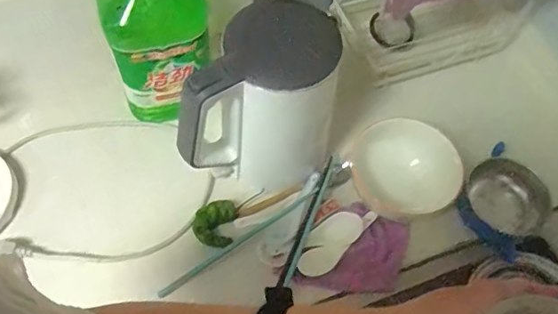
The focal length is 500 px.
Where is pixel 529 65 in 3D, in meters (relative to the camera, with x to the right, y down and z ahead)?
(0.410, -0.150, 0.827)

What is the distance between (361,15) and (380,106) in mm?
164

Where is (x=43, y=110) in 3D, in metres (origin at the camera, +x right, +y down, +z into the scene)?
(-0.353, -0.069, 0.748)

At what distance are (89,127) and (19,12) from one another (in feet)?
1.12

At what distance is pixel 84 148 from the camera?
2.398 ft

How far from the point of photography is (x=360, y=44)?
2.835ft

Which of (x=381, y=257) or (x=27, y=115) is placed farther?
(x=27, y=115)

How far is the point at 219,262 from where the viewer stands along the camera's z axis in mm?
627

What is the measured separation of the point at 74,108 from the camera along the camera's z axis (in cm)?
75.2

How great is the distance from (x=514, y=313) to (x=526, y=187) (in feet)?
1.25

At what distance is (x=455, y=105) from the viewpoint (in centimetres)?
82.6

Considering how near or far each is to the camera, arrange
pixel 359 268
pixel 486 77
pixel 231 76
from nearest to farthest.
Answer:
pixel 231 76, pixel 359 268, pixel 486 77

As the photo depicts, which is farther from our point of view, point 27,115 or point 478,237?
point 27,115

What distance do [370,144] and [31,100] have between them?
20.05 inches

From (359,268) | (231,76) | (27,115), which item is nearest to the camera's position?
(231,76)

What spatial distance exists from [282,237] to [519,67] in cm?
50.3

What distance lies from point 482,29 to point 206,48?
0.47 m

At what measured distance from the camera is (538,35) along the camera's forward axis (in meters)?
0.83

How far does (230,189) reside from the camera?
0.71 m

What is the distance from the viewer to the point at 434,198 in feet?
2.11

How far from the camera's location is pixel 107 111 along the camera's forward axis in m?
0.75

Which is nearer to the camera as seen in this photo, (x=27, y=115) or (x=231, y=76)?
(x=231, y=76)

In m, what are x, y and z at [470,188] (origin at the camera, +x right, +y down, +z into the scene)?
(0.257, 0.042, 0.680)
